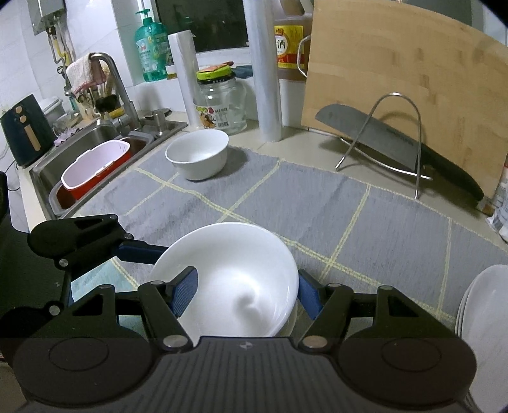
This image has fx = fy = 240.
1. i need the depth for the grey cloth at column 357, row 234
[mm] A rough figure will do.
272
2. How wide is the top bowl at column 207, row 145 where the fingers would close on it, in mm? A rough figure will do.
88
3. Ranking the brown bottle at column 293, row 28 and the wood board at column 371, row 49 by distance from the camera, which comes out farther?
brown bottle
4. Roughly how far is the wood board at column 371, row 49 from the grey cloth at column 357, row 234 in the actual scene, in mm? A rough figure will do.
273
